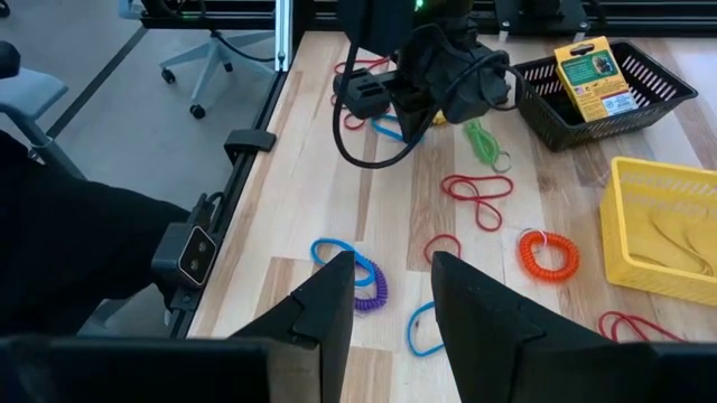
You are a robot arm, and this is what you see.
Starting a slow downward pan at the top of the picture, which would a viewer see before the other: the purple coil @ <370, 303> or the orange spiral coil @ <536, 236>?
the orange spiral coil
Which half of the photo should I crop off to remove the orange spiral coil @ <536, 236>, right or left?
right
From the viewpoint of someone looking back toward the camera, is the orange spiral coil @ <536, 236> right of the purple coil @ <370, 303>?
no
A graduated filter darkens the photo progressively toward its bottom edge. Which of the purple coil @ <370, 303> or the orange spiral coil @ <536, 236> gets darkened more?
the purple coil
